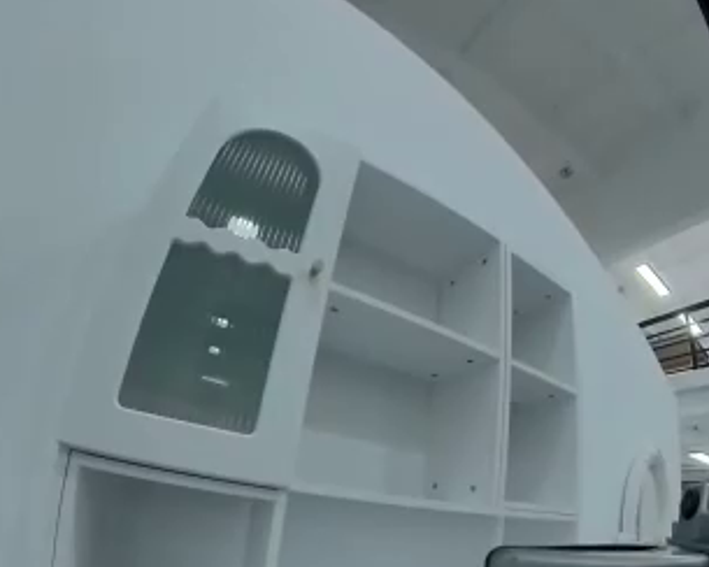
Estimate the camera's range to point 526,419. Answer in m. 0.817 metres
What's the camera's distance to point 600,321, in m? 1.404 metres
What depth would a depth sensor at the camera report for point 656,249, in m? 4.062 metres
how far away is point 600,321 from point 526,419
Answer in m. 0.908 metres
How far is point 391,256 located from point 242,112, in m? 0.486 metres
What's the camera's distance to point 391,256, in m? 0.948 metres
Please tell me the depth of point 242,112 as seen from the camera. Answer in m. 0.661 metres
